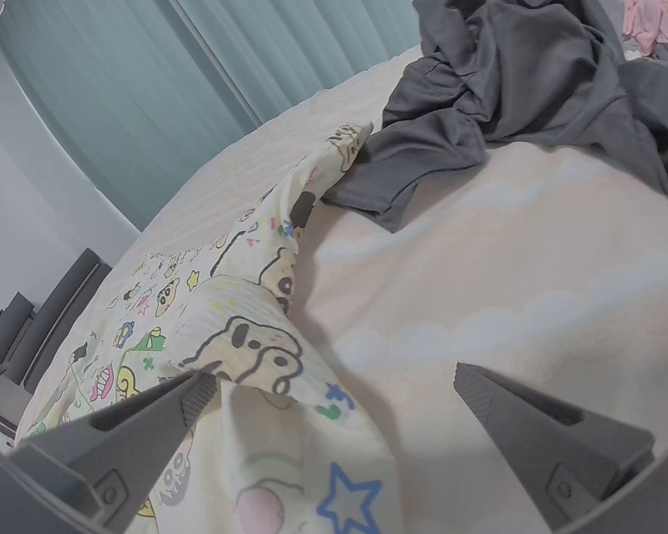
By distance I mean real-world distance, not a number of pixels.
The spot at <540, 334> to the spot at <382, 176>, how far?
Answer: ~128 mm
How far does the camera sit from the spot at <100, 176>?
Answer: ~1578 mm
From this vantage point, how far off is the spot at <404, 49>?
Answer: ~924 mm
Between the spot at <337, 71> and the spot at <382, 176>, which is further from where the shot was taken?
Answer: the spot at <337, 71>
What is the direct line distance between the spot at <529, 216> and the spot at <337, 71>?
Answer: ~1311 mm
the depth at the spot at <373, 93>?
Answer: ~436 mm
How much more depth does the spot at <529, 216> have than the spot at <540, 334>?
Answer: ~31 mm
